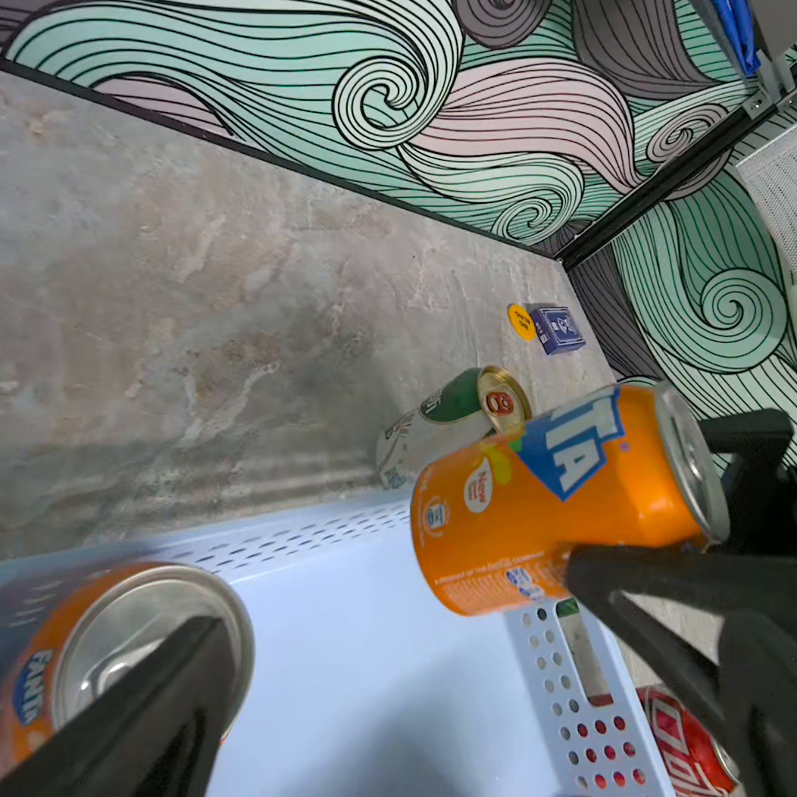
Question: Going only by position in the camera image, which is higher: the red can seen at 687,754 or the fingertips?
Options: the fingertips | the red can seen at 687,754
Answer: the fingertips

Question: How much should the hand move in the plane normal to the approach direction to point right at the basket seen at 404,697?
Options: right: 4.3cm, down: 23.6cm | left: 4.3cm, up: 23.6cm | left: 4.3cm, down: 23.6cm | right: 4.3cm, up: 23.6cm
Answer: left: 4.3cm, down: 23.6cm

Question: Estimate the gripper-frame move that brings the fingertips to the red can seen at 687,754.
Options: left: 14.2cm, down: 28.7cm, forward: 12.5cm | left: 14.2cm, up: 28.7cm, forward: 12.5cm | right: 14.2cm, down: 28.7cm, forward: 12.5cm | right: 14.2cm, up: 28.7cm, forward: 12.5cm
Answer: right: 14.2cm, down: 28.7cm, forward: 12.5cm

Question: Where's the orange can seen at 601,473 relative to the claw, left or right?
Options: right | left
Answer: right

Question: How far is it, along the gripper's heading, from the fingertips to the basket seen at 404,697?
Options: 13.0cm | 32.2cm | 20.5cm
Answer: 13.0cm

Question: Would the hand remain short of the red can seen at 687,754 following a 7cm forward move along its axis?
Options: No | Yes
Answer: Yes

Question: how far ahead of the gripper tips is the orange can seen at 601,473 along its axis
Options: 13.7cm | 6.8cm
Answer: 6.8cm

